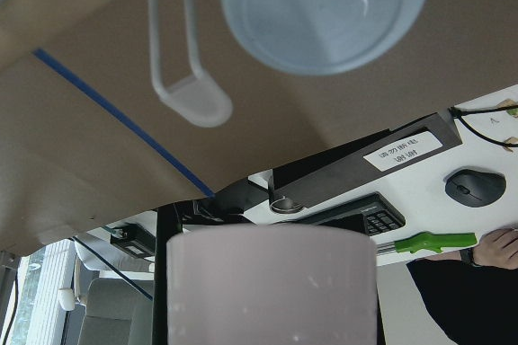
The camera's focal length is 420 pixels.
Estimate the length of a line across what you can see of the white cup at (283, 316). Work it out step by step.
Physical size ≈ 5.7 cm
Opposite edges: (168, 316), (375, 316)
Size in pixels = 375 - 168 = 207 px
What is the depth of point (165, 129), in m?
0.41
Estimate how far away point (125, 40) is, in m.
0.32
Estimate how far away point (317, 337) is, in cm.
9.9
